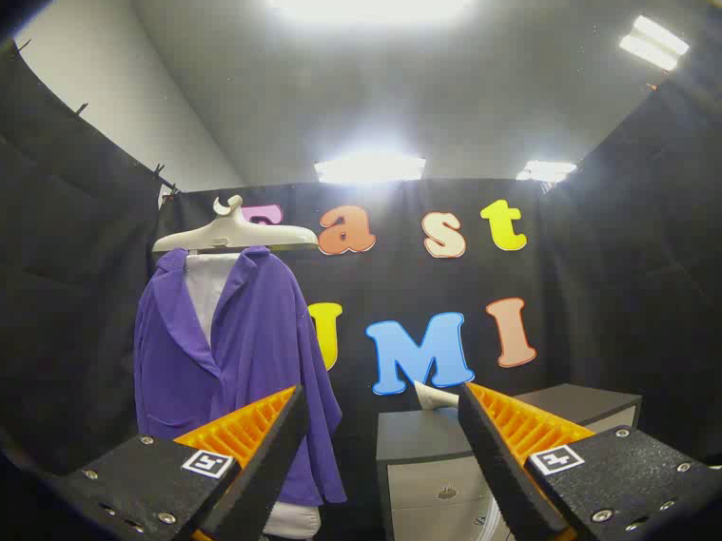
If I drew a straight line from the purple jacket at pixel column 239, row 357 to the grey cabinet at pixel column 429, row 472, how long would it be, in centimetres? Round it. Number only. 37
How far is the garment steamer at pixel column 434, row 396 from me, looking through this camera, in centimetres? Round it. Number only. 71
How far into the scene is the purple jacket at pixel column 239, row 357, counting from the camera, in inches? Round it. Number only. 18
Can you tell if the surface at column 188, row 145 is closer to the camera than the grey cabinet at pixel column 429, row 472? no
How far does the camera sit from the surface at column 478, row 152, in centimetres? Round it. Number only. 271
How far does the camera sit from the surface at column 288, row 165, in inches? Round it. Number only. 121
